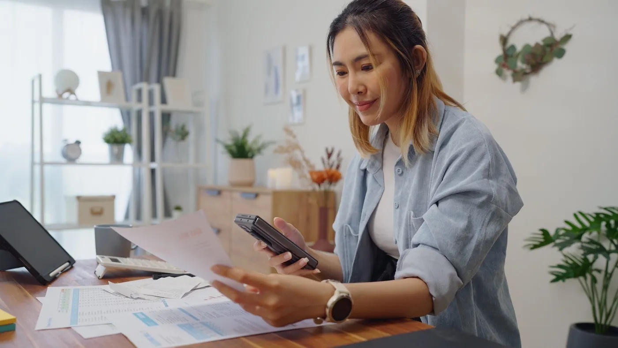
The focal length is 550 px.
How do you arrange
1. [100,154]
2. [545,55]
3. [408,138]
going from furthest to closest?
[100,154], [545,55], [408,138]

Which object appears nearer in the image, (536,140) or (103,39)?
(536,140)

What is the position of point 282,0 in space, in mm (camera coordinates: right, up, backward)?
(-196, 1271, -4059)

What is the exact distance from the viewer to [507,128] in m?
2.82

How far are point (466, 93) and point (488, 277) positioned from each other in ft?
6.42

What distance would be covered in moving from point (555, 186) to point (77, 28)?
364 centimetres

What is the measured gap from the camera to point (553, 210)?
103 inches

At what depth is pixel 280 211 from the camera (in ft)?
10.8

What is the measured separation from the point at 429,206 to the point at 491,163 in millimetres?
157

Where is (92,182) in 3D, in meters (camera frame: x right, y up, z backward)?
(-1.72, -0.06, -4.38)

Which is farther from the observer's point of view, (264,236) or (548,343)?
(548,343)

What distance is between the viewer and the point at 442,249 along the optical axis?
107 centimetres

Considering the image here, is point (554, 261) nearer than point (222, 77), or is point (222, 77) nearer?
point (554, 261)

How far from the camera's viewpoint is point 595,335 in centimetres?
219

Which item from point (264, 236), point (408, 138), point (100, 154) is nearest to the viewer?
point (264, 236)

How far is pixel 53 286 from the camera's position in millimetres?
1264

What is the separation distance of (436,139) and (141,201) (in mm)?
3656

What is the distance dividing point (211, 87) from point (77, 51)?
1165 mm

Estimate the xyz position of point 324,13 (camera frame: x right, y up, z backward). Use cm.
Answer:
(10, 104, -361)

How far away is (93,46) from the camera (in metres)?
4.40

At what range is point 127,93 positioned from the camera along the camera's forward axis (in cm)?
448

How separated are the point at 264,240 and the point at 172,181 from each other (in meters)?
3.84

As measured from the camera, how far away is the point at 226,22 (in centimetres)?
480
